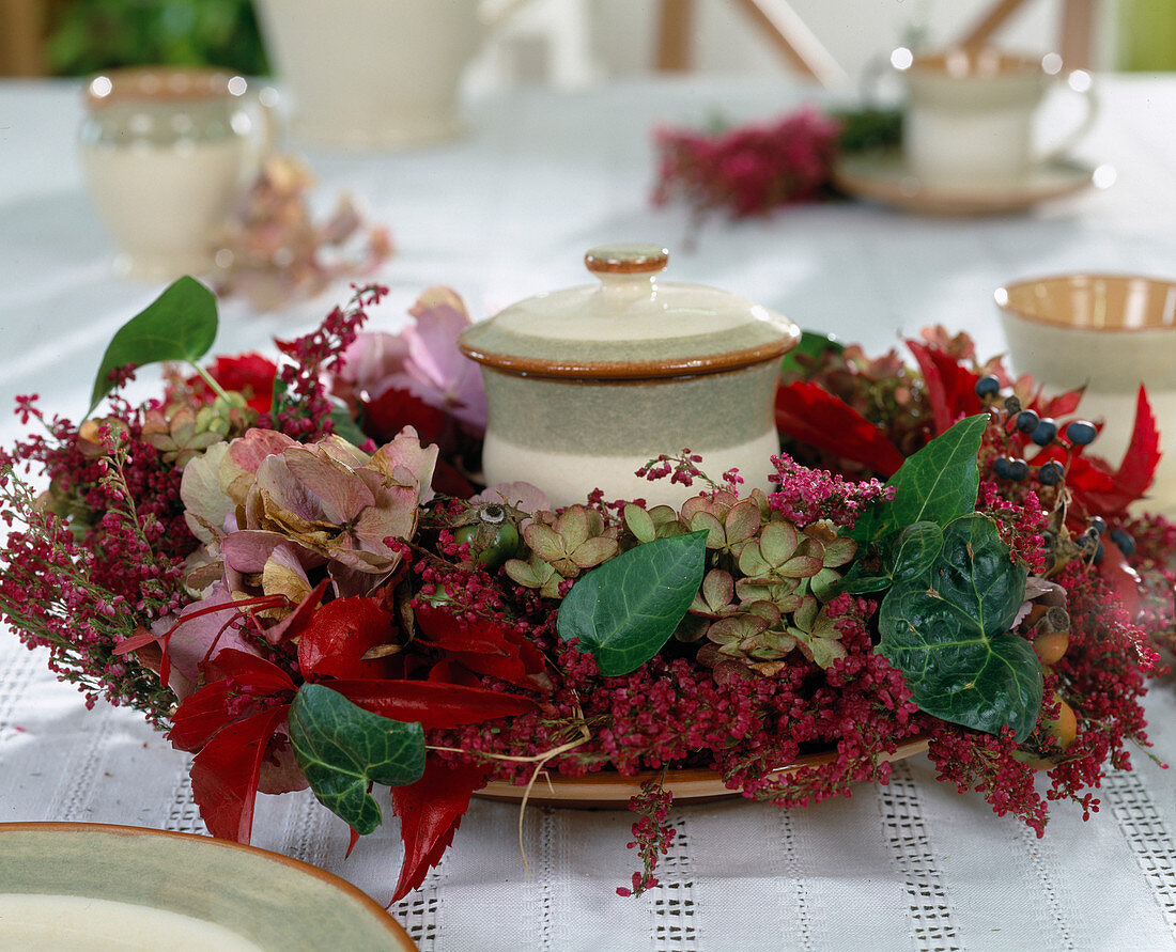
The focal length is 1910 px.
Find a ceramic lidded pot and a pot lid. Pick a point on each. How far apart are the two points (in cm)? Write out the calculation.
Ceramic lidded pot: pixel (628, 380), depth ≈ 64.1 cm
Pot lid: pixel (630, 325), depth ≈ 65.2 cm
Offset across the image ≈ 2.0 cm
Depth offset = 65.2 − 64.1 = 1.1 cm
Total distance = √(offset across the image² + depth offset²) = √(2.0² + 1.1²) = 2.3 cm
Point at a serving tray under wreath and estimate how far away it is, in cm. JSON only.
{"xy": [672, 779], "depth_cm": 59.5}
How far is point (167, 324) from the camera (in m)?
0.705
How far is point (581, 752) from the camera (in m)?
0.584
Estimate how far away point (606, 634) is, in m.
0.592
